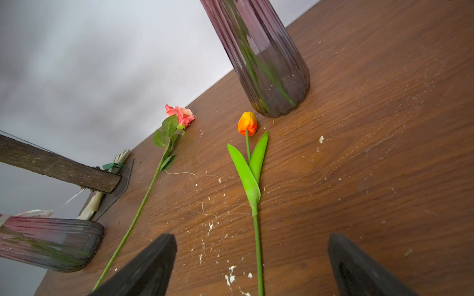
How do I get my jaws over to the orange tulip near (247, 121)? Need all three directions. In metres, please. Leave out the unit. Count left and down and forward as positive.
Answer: (0.000, 0.000, 0.211)
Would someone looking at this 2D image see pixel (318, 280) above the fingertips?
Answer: no
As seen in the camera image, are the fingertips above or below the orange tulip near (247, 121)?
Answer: below
